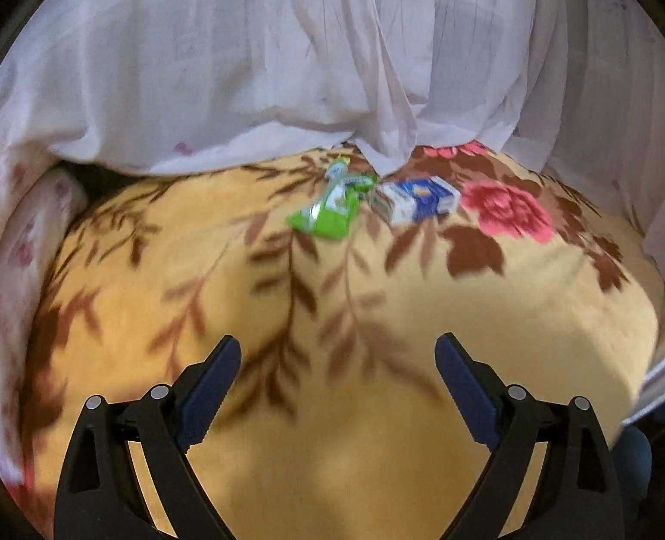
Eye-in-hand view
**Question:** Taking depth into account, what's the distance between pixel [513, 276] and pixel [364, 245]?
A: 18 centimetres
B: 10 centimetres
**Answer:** A: 18 centimetres

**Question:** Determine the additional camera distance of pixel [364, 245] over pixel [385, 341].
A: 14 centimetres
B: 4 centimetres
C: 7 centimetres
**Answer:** C: 7 centimetres

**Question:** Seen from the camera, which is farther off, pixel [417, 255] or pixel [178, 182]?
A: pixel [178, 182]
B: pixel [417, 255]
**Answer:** A: pixel [178, 182]

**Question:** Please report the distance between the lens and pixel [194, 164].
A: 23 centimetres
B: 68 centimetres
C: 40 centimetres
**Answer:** C: 40 centimetres

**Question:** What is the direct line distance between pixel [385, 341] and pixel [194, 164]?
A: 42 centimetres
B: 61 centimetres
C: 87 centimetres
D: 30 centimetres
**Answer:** A: 42 centimetres

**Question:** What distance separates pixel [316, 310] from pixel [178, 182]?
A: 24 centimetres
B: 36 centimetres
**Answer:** B: 36 centimetres

